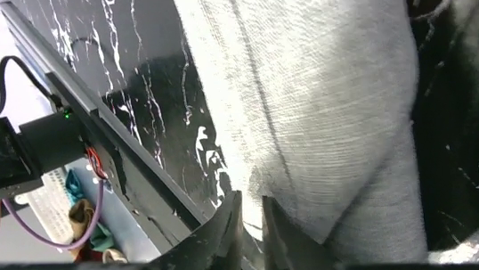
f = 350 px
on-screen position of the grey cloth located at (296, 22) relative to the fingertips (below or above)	Above.
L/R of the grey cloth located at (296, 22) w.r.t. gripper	Right.
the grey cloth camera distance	8.8 centimetres.
